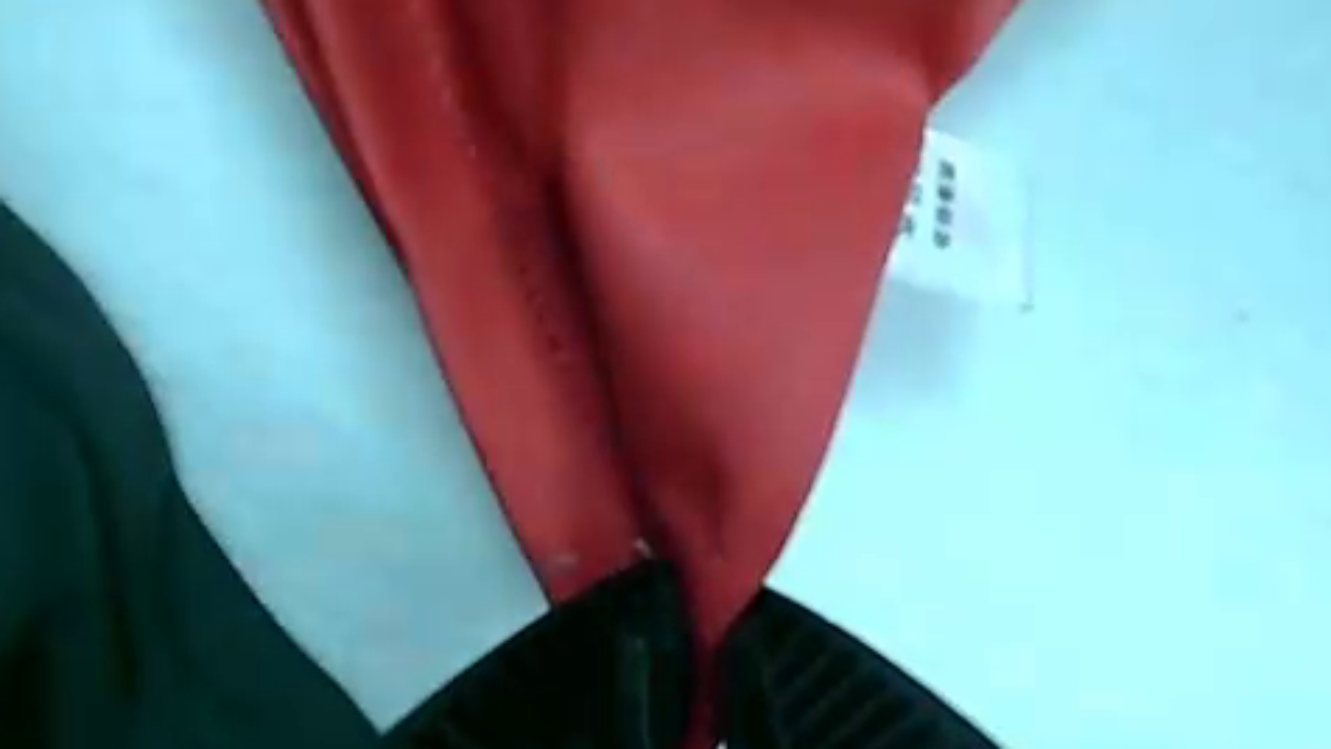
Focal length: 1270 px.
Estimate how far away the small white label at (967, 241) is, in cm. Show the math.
Actual span ≈ 1.4 cm
Endpoints: (954, 296), (988, 161)
Span in pixels = √((988 - 954)² + (296 - 161)²) = 139 px
Depth = focal length × actual span / span in pixels = 1270 × 1.4 / 139 = 12.8 cm
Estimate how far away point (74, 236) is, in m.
0.132
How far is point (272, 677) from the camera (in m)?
0.147
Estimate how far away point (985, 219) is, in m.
0.129
